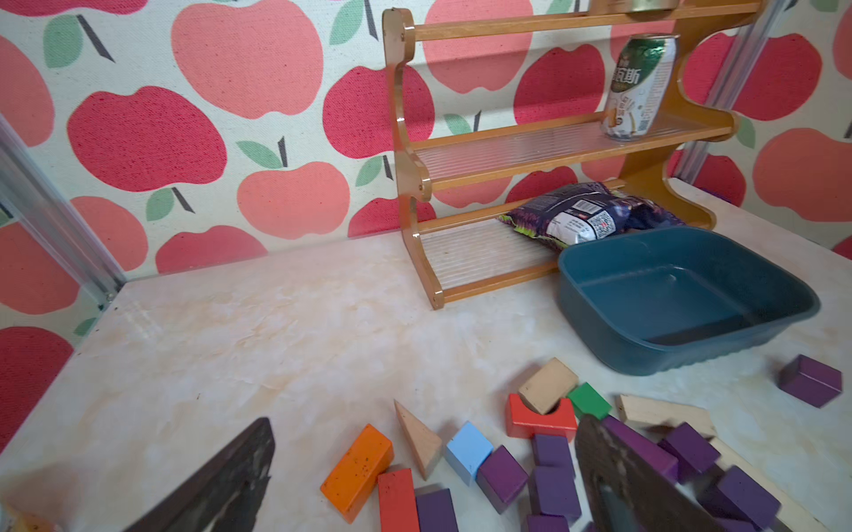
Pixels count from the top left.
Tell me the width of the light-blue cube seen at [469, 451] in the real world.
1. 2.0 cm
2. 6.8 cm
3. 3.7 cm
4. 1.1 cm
3
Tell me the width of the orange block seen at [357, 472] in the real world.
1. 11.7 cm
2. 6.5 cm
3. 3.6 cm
3
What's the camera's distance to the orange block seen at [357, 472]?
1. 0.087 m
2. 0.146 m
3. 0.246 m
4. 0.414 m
3
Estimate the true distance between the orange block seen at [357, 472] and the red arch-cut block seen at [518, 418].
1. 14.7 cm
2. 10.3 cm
1
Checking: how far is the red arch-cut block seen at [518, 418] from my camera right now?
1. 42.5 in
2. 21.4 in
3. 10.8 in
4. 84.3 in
3
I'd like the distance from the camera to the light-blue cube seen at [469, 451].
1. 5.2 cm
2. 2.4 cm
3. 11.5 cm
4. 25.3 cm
4
